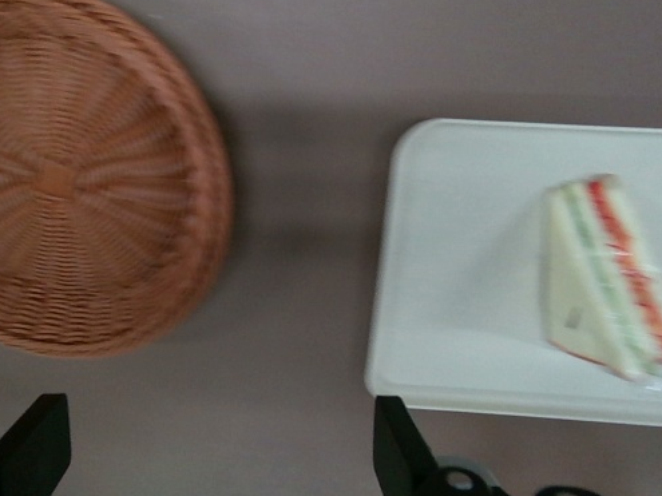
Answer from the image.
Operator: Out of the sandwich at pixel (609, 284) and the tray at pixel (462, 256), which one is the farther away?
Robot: the tray
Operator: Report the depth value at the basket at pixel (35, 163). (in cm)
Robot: 42.0 cm
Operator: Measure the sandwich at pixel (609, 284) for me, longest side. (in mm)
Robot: 149 mm
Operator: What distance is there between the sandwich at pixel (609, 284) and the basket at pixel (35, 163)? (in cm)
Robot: 44.3 cm
